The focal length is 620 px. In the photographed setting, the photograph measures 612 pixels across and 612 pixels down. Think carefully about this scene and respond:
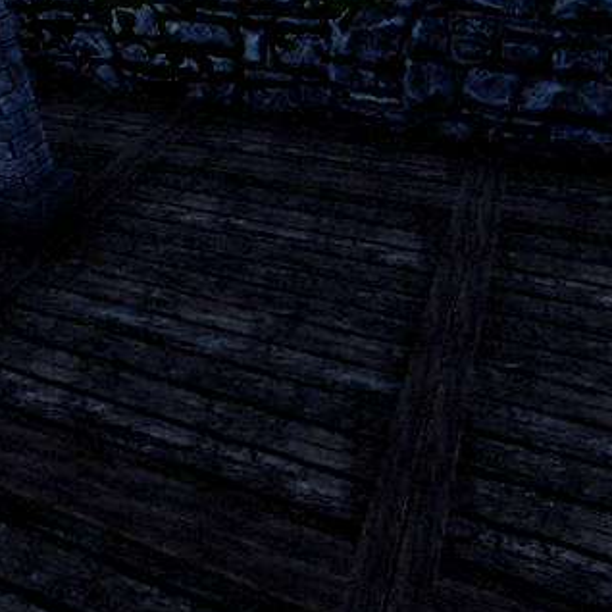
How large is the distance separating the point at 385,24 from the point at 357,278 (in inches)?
95.8

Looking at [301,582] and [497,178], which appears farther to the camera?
[497,178]

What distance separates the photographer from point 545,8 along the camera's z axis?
455 cm

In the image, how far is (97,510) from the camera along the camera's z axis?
301 centimetres

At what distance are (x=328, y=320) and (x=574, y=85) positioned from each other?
2.84 meters

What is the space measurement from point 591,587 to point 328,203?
302 centimetres

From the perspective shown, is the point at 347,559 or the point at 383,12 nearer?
the point at 347,559

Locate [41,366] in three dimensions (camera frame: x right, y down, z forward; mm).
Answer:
(-1565, 327, 3693)

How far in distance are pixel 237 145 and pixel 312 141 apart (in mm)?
707

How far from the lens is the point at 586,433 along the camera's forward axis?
3280 millimetres

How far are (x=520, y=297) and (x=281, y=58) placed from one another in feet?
10.8

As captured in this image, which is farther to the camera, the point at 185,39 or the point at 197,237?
the point at 185,39

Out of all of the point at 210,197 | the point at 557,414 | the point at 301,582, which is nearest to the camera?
the point at 301,582

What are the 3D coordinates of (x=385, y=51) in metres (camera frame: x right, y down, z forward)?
(0.71, -2.30, 5.22)

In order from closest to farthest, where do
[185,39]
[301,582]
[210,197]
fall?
1. [301,582]
2. [210,197]
3. [185,39]

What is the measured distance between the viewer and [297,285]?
4146mm

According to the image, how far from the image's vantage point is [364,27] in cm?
515

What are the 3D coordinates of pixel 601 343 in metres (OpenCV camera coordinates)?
(1.71, 0.18, 3.71)

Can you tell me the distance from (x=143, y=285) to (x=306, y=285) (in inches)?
43.8

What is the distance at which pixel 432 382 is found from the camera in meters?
3.50

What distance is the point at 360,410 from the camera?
3413 millimetres

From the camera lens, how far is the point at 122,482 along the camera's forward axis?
311 centimetres

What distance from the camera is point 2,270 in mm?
4272
